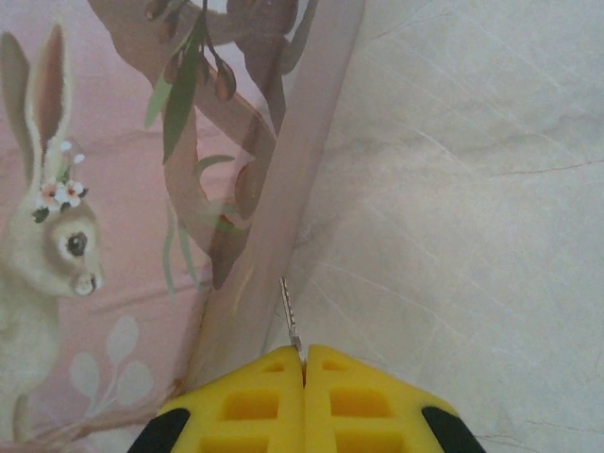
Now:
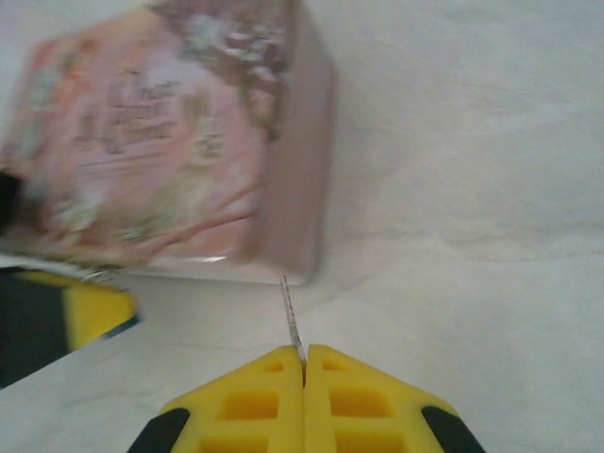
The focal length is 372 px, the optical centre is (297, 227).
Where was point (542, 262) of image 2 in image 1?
[596, 168]
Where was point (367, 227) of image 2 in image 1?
[326, 141]
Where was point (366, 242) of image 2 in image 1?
[327, 164]
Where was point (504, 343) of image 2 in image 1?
[550, 292]
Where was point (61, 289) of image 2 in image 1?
out of view
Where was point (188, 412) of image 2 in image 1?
on the gripper
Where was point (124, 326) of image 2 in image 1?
out of view
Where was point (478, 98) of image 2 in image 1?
out of view
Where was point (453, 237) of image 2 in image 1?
[463, 143]
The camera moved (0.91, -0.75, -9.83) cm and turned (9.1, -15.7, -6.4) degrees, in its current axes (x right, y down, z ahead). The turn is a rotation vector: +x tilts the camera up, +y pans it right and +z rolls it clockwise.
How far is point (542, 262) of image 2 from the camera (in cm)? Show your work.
In image 1: (596, 168)
Lens distortion: small
With the camera's turn undone = (596, 168) rotated by (-9.1, 15.7, 6.4) degrees = (818, 270)
Parallax in x = 818 - 542 = 276 px
Pixels from centre = 818 - 297 = 521 px
Depth = (focal length * move right - pixels from centre * move ahead) / parallax = (372 * 0.91 - 521 * (-9.83)) / 276 = (338.52 - (-5121.43)) / 276 = 5459.95 / 276 = 19.8 cm
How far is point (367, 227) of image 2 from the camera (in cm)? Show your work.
In image 1: (326, 141)
Lens distortion: small
With the camera's turn undone = (326, 141) rotated by (-9.1, 15.7, 6.4) degrees = (438, 208)
Parallax in x = 438 - 367 = 71 px
Pixels from centre = 438 - 297 = 141 px
Depth = (focal length * move right - pixels from centre * move ahead) / parallax = (372 * 0.91 - 141 * (-9.83)) / 71 = (338.52 - (-1386.03)) / 71 = 1724.55 / 71 = 24.3 cm
